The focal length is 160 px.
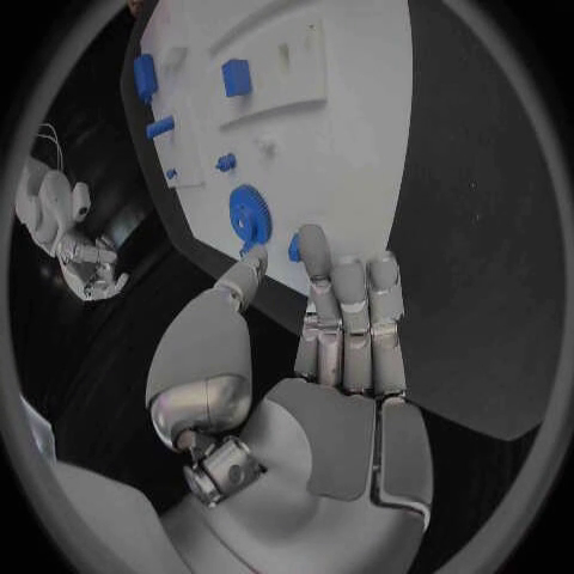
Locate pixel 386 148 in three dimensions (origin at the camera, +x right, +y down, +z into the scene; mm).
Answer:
(59, -67, 75)

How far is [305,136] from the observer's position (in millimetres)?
99

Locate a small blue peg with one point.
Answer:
[294, 248]

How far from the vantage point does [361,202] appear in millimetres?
106

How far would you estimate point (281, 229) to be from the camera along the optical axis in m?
0.17

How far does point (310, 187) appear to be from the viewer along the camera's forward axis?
12.3cm

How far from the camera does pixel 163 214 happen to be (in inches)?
18.30

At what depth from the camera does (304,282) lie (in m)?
0.20

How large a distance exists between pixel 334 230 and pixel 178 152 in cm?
23.4

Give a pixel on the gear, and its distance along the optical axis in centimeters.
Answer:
(250,214), 15.8 centimeters

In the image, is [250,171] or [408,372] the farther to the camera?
[408,372]

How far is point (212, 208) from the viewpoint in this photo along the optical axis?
0.23m

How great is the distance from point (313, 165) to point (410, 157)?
0.07m

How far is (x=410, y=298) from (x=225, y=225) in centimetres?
25.0

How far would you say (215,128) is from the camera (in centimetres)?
13.3

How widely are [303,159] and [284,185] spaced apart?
2.9cm

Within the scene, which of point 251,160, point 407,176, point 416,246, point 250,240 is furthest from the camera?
point 250,240

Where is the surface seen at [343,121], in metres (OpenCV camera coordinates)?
(0.034, -0.083, 0.080)

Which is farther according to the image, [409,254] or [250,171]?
[250,171]
